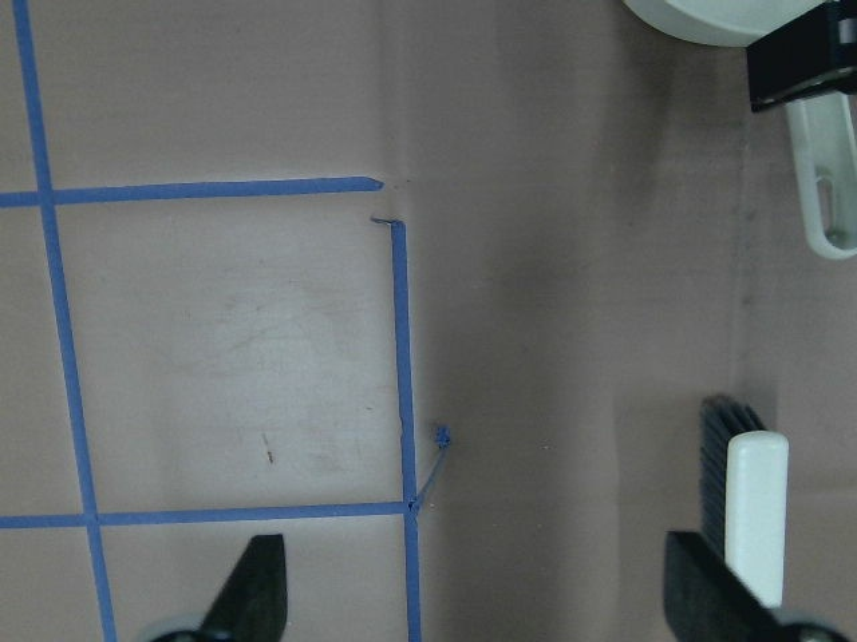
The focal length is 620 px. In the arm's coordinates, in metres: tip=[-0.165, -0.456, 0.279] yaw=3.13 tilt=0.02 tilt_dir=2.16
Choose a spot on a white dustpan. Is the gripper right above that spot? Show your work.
White dustpan: at (727, 23)
Spot straight below the gripper: (447, 350)
Gap right in the image ≈ 0.186 m
Gap up in the image ≈ 0.214 m
Image right, in the arm's axes = (cos(yaw), sin(yaw)) = (cos(3.13), sin(3.13)) = (-1.000, 0.012)
Image up, in the arm's axes = (-sin(yaw), cos(yaw)) = (-0.012, -1.000)
Move = gap right · image right + gap up · image up = 0.186 · (-1.000, 0.012) + 0.214 · (-0.012, -1.000) = (-0.189, -0.212) m
Goal = tip + move = (-0.165, -0.456) + (-0.189, -0.212) = (-0.354, -0.668) m
Length of the move = √((-0.189)² + (-0.212)²) = 0.284 m
Lined up (within 0.02 m)? 0.284 ≥ 0.02, so no
